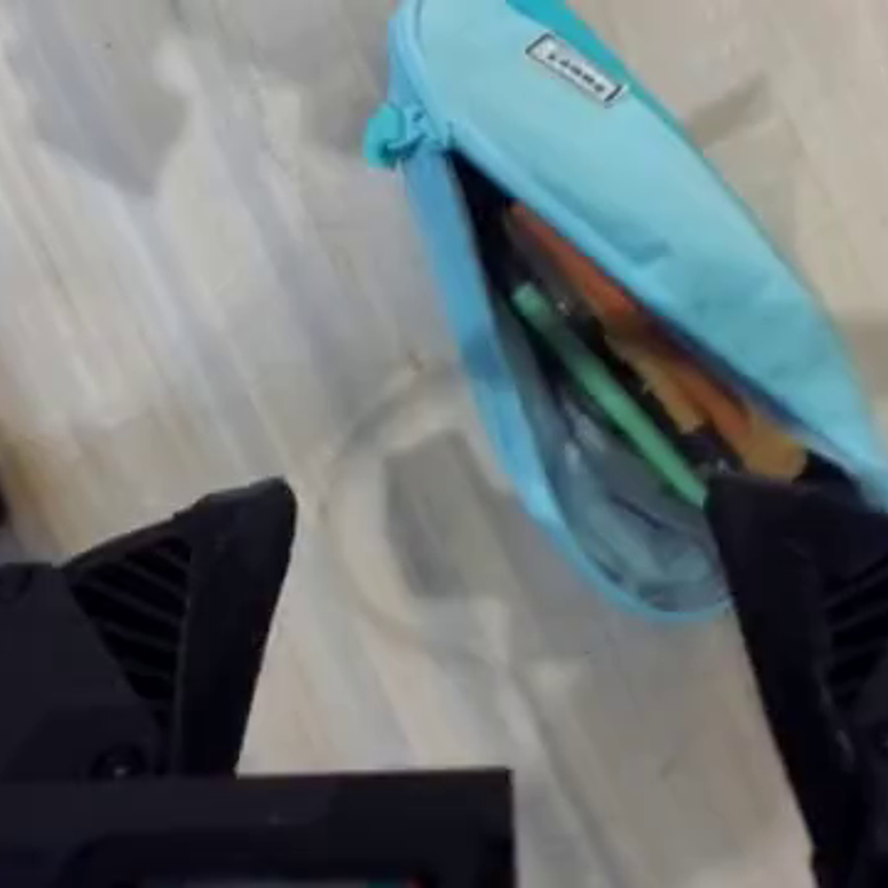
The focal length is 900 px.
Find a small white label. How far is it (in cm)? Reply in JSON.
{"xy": [548, 50], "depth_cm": 30.1}
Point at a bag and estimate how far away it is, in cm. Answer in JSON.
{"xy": [516, 122], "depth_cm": 26.9}
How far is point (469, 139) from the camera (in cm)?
25.8
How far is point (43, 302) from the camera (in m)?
0.384
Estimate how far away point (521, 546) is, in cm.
37.7
